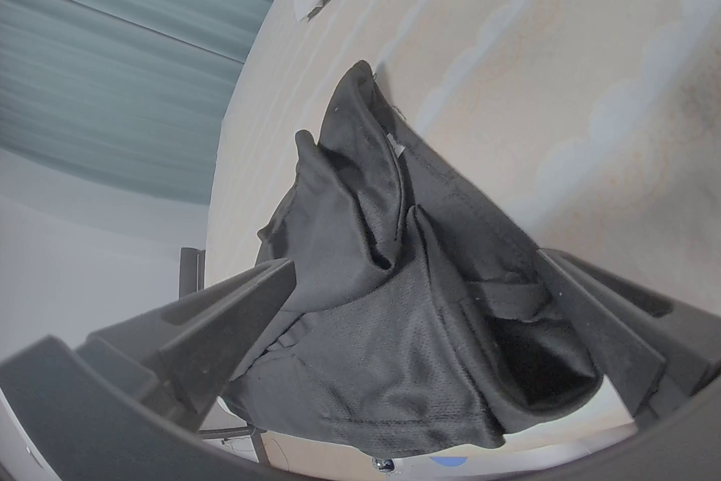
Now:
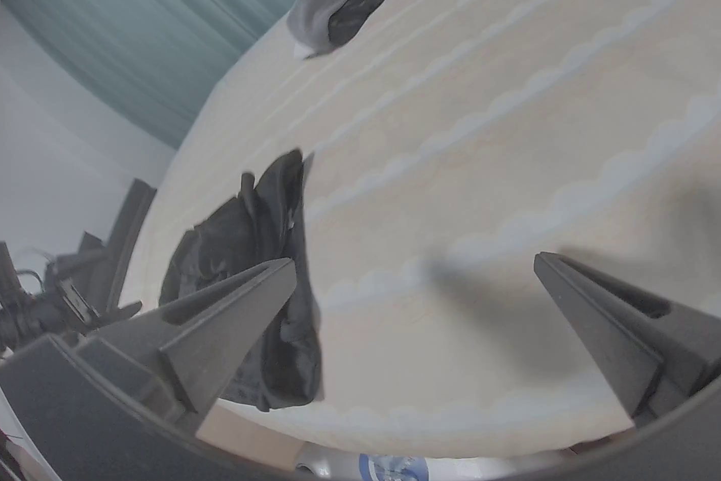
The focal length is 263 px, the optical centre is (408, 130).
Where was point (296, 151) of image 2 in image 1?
[362, 65]
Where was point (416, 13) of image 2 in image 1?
out of view
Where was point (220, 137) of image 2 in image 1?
[248, 150]
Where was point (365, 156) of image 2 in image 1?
[472, 6]
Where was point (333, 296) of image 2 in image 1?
[551, 186]
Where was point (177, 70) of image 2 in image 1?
[181, 126]
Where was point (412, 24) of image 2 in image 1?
out of view
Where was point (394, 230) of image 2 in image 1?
[594, 33]
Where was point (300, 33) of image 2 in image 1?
out of view
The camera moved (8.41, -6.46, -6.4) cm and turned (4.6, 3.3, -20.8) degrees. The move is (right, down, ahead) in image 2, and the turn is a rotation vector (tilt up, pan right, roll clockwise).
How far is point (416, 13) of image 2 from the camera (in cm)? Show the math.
In image 1: out of view, so can't triangulate
Depth by eye: about 30.9 cm
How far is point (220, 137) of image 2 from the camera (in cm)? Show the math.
In image 1: (248, 150)
Lens distortion: too large to triangulate
Depth by eye: about 56.5 cm
